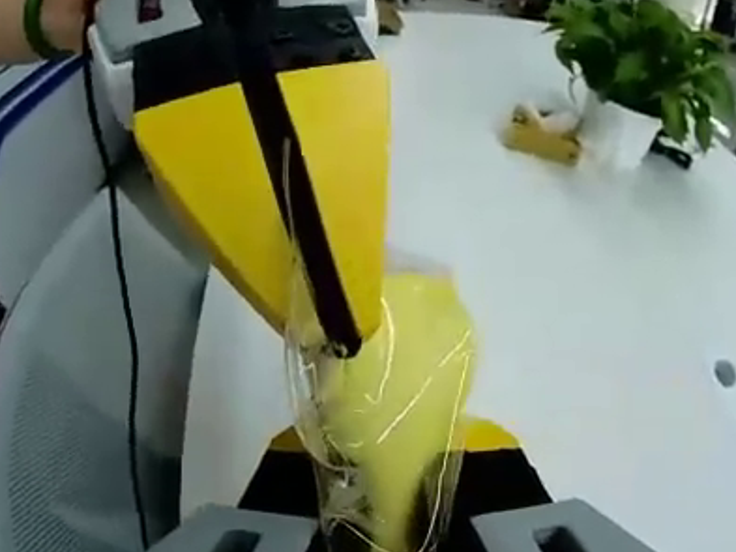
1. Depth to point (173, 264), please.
About 0.410 m.
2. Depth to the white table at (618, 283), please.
About 0.430 m.
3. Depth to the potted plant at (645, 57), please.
About 0.412 m.
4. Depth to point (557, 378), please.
About 0.355 m.
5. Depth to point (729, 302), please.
About 0.390 m.
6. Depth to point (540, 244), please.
About 0.477 m.
